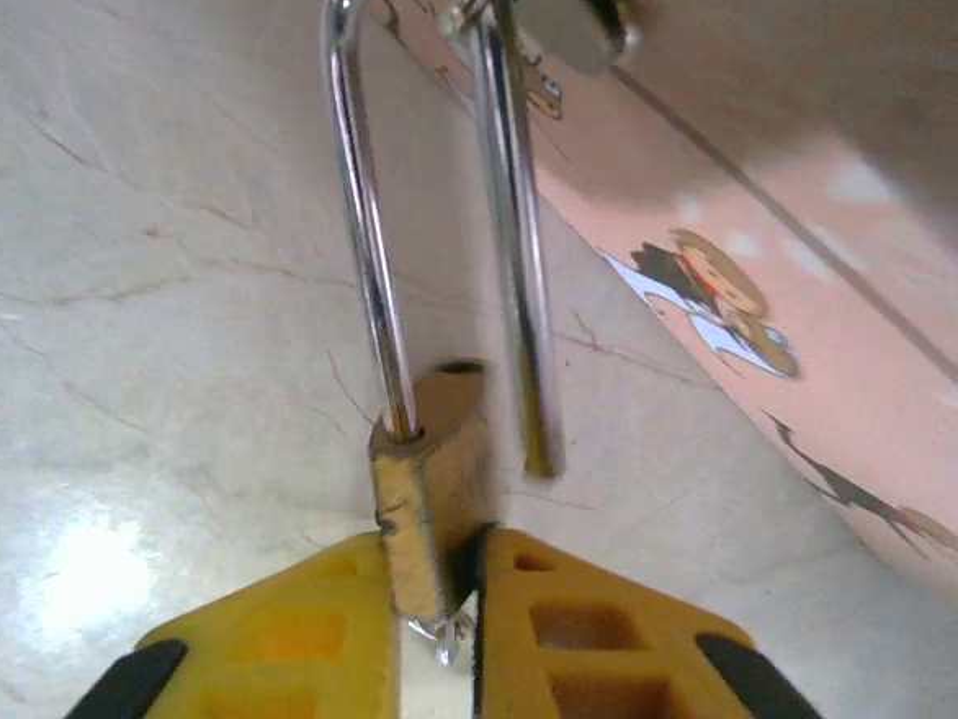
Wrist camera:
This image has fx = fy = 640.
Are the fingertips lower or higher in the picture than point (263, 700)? higher
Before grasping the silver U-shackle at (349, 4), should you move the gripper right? nope
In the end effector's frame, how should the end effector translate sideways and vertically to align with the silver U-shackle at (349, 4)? left: 10 millimetres / up: 74 millimetres
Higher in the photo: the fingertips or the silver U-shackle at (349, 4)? the silver U-shackle at (349, 4)
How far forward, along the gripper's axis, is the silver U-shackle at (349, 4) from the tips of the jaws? approx. 11 millimetres
